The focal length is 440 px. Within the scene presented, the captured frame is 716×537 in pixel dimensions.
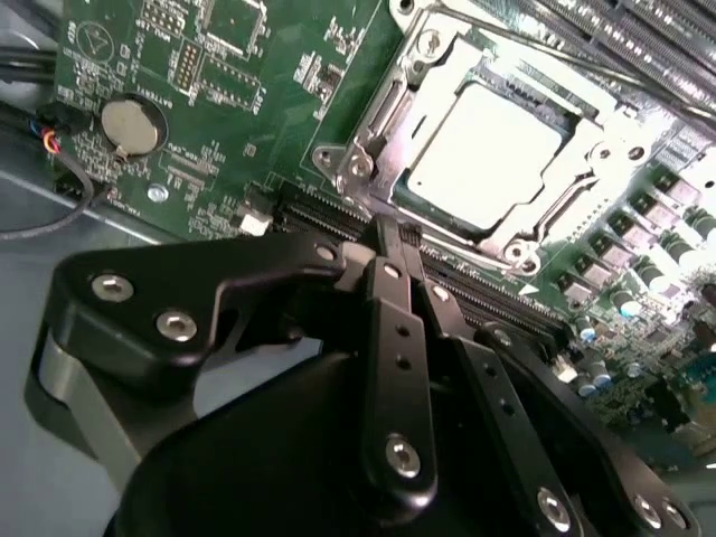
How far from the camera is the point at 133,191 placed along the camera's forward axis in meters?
0.177

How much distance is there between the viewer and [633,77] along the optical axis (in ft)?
0.454

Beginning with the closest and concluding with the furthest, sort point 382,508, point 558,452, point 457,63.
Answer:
point 382,508
point 558,452
point 457,63

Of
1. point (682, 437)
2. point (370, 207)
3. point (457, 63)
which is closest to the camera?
point (457, 63)

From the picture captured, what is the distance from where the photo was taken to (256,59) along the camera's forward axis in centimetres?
14.5

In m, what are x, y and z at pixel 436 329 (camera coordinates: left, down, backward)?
(-0.019, 0.015, -0.108)

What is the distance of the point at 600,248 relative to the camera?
0.172 metres

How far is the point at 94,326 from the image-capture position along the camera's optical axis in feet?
0.214

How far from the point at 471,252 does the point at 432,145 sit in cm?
5.0

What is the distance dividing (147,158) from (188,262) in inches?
4.10

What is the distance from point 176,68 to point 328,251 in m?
0.091

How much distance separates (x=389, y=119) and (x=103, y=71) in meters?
0.100

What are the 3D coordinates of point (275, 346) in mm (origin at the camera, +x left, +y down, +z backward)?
(19, 19, -106)

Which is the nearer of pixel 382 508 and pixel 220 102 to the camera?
pixel 382 508

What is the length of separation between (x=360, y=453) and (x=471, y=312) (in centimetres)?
14.3

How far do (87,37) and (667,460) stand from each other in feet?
0.976

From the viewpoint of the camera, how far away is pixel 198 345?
70mm

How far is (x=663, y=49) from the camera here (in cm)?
13.3

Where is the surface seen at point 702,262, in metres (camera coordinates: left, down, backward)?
(-0.139, -0.002, -0.176)

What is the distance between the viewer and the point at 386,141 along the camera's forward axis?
0.151 meters

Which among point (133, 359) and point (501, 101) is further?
point (501, 101)

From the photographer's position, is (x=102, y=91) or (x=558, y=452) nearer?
(x=558, y=452)

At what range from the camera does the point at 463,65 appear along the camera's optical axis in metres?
0.136
